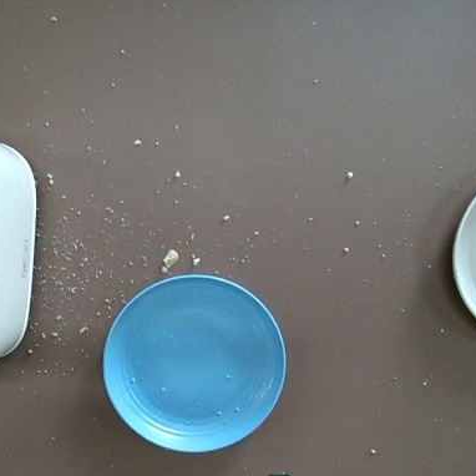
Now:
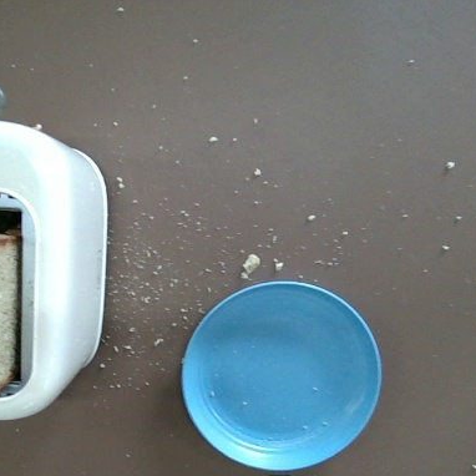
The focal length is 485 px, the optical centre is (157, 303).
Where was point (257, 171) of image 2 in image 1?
[177, 173]
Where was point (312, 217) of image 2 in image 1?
[227, 217]
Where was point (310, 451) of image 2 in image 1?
[223, 435]
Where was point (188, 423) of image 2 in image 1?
[110, 407]
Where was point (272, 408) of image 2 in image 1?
[189, 394]
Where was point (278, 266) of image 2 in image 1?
[195, 261]
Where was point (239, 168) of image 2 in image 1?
[161, 170]
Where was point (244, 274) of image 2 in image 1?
[164, 268]
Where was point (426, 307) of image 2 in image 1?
[329, 303]
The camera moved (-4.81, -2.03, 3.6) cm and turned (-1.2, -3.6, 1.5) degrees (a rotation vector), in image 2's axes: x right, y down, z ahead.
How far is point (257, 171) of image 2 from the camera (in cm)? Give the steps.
In image 1: (177, 173)
Lens distortion: small
Corrected for the turn = (177, 173) rotated by (1.2, 3.6, -1.5) degrees = (204, 161)
Shift in x = 204 − 257 = -53 px
Pixels from centre = 204 − 157 = 47 px
Depth = (focal length × move right − pixels from centre × move ahead) ÷ shift = (485 × (-4.81) − 47 × 3.6) ÷ (-53) = (-2332.85 − 169.2) ÷ (-53) = -2502.05 ÷ (-53) = 47.2 cm
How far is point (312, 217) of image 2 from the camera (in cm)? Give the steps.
In image 1: (227, 217)
Lens distortion: small
Corrected for the turn = (227, 217) rotated by (1.2, 3.6, -1.5) degrees = (256, 203)
Shift in x = 256 − 312 = -56 px
Pixels from centre = 256 − 157 = 99 px
Depth = (focal length × move right − pixels from centre × move ahead) ÷ shift = (485 × (-4.81) − 99 × 3.6) ÷ (-56) = (-2332.85 − 356.4) ÷ (-56) = -2689.25 ÷ (-56) = 48.0 cm
